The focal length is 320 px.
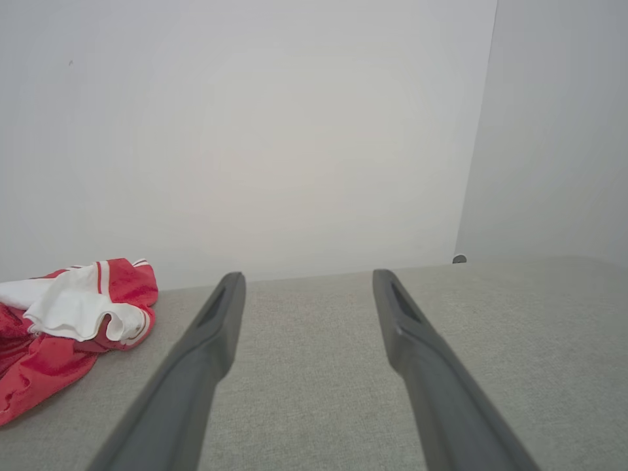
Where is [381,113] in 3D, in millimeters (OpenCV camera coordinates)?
(136, -245, 635)

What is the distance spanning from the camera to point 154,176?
0.599m

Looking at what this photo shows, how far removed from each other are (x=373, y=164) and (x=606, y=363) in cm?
48.5

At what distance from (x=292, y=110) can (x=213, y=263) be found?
1.165 ft

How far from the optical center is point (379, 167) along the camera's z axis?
0.679 meters

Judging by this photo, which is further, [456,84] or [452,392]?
[456,84]

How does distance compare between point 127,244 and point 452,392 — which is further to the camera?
point 127,244

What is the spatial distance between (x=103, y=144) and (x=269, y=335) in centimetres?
47.3

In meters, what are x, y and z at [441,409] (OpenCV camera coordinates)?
(0.024, 0.033, 0.061)

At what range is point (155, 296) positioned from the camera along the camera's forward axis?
455 millimetres

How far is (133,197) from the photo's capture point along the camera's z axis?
606mm

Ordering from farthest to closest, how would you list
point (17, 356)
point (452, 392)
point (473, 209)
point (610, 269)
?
point (473, 209), point (610, 269), point (17, 356), point (452, 392)

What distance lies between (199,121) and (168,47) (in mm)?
127

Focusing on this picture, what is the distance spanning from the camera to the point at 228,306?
0.280 ft

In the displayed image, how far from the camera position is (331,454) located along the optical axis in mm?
242

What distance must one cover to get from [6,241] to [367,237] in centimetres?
72.9

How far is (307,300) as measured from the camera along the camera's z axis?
1.439 ft

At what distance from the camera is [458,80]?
2.099 feet

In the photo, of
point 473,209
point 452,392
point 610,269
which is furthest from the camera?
point 473,209

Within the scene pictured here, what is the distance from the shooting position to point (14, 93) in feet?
1.655

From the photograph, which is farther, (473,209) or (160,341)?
(473,209)

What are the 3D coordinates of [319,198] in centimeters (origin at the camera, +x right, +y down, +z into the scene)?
(1.2, -7.9, 67.9)

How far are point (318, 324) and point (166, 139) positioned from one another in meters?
0.439
